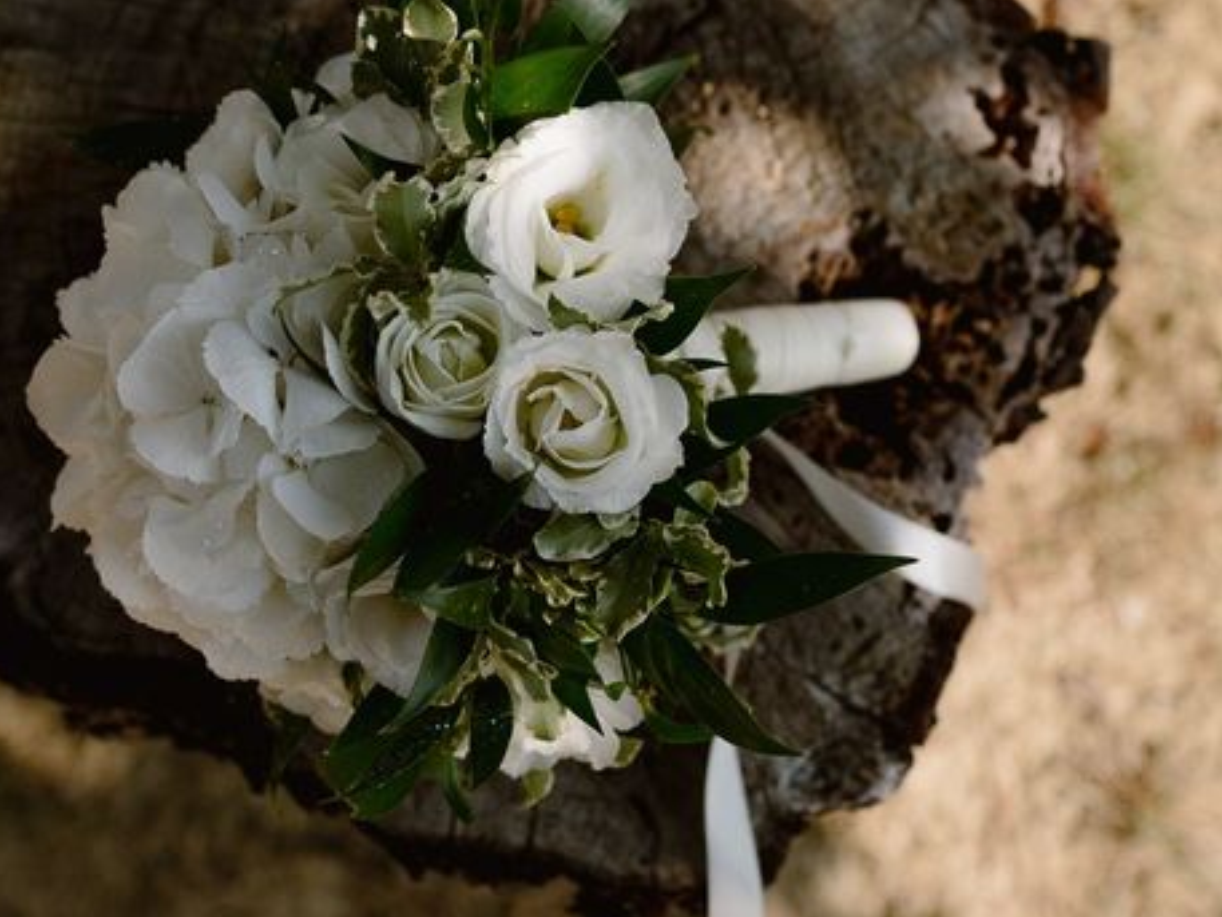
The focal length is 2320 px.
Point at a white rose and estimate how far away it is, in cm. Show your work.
Location: (581, 212)
Edges: (493, 284), (667, 143)
Apparent size = √((667 - 493)² + (284 - 143)²) = 224 px
Physical size ≈ 6.2 cm
Distance from the camera = focal length · physical size / apparent size = 2320 · 6.2 / 224 = 64.2 cm
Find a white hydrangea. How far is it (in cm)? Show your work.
Location: (231, 402)
Edges: (231, 97), (236, 675)
Apparent size = √((236 - 231)² + (675 - 97)²) = 578 px
Physical size ≈ 16.4 cm
Distance from the camera = focal length · physical size / apparent size = 2320 · 16.4 / 578 = 65.8 cm
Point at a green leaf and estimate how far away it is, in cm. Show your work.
Location: (795, 584)
Edges: (707, 613), (910, 560)
Apparent size = √((910 - 707)² + (613 - 560)²) = 210 px
Physical size ≈ 6.2 cm
Distance from the camera = focal length · physical size / apparent size = 2320 · 6.2 / 210 = 68.5 cm
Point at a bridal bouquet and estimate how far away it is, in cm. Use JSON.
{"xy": [439, 394], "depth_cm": 62.7}
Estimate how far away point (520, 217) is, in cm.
63.4
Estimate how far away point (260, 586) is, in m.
0.652
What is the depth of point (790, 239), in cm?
86.8
